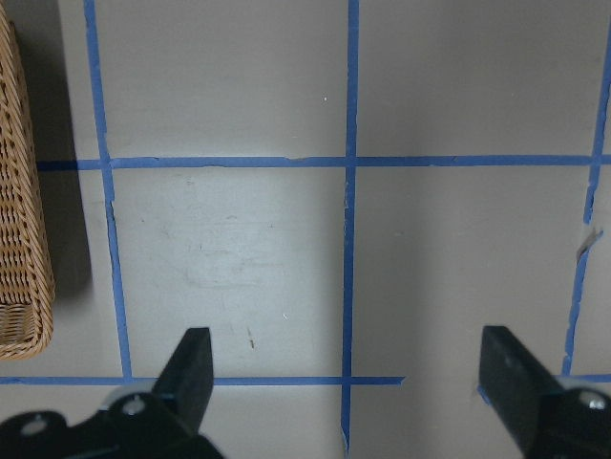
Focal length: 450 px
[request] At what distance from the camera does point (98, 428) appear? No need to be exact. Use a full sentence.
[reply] The camera is separated from point (98, 428) by 9 centimetres.
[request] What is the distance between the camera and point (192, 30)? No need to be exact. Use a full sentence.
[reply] From the viewpoint of this photo, point (192, 30) is 41 centimetres away.
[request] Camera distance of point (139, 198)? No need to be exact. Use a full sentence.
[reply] Along the camera's viewing axis, point (139, 198) is 45 centimetres out.
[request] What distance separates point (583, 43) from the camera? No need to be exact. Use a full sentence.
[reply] Point (583, 43) is at a depth of 41 centimetres.
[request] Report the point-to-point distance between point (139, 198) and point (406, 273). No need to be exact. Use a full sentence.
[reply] As the crow flies, point (139, 198) to point (406, 273) is 28 centimetres.
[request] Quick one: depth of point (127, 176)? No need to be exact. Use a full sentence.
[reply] The estimated depth of point (127, 176) from the camera is 44 centimetres.
